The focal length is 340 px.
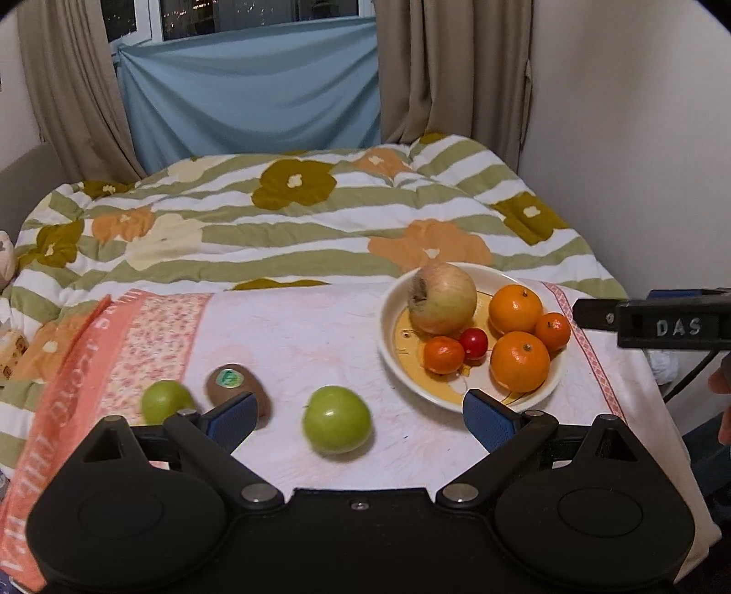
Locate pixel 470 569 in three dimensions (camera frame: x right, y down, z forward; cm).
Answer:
(1.7, 4.0, 4.1)

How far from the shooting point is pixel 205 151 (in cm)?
132.1

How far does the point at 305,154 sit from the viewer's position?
1195mm

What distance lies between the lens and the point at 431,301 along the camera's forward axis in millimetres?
315

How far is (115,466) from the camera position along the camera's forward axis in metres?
0.059

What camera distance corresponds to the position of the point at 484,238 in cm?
77.4

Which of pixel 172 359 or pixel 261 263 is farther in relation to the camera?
pixel 261 263

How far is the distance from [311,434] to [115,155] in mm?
1559

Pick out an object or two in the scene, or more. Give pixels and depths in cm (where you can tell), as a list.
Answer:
- pale apple (442, 298): 31.0 cm
- floral striped quilt (274, 219): 85.0 cm
- towel (297, 338): 36.2 cm
- cream bowl (393, 297): 36.1 cm
- kiwi (235, 386)
- green fruit (337, 419): 24.9 cm

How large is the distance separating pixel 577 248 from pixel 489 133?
852mm

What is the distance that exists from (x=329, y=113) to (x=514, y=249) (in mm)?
1047

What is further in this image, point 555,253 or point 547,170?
point 547,170

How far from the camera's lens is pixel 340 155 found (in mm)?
1191

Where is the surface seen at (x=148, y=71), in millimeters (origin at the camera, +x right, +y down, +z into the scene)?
(-928, -1078, 977)

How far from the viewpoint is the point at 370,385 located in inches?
12.60

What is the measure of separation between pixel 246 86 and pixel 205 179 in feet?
1.718

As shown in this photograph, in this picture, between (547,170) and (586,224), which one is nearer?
(586,224)

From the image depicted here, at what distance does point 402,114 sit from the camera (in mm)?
1151
